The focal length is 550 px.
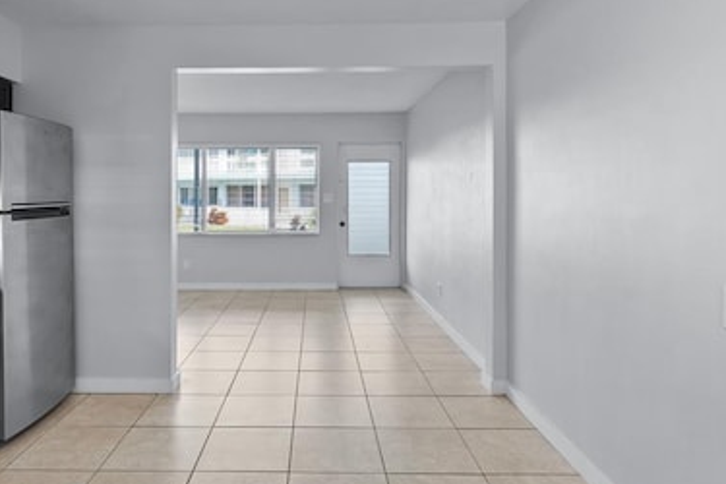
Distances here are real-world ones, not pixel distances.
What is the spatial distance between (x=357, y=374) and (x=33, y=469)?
2.31 meters

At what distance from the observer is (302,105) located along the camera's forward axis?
277 inches

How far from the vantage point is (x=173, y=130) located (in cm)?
370

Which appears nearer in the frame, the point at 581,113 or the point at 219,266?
the point at 581,113

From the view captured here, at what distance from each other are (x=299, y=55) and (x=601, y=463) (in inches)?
116

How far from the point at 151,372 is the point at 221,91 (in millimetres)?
3431

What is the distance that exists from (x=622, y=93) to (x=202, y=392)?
3.15 m

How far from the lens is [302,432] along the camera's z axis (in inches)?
129

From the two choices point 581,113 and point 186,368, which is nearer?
point 581,113

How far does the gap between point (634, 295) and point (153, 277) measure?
290 centimetres

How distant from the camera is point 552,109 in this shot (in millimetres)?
3146

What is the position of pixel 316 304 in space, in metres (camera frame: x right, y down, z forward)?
(-0.62, 0.78, 6.99)

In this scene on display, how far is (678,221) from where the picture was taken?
2.11m

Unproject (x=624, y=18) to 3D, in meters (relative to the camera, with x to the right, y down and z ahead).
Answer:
(1.09, -0.95, 2.41)

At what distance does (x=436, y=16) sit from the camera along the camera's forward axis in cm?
366

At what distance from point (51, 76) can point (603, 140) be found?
137 inches

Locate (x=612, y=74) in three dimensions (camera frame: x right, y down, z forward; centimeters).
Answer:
(108, -74, 251)

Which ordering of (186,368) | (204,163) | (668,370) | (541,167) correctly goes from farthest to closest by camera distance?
(204,163) > (186,368) > (541,167) > (668,370)

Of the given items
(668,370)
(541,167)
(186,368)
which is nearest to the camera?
(668,370)

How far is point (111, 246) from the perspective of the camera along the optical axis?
369 centimetres

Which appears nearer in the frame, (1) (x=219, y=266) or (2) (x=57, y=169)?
(2) (x=57, y=169)

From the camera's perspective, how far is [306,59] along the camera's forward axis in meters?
3.74

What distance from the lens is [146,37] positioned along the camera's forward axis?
3.64 meters
